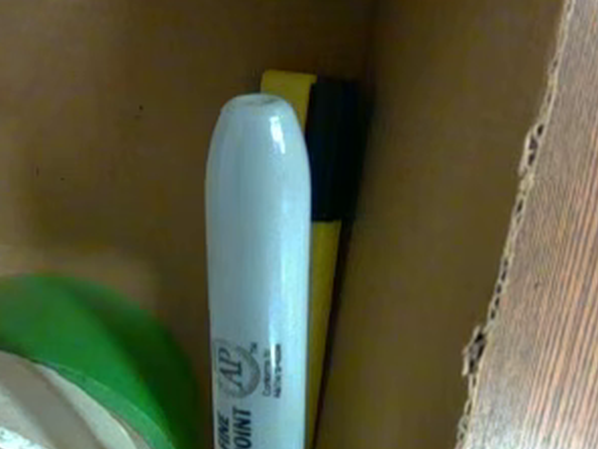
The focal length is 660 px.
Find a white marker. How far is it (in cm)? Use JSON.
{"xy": [257, 164], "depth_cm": 7.2}
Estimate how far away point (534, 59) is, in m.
0.08
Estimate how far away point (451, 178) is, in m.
0.11
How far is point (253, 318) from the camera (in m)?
0.08
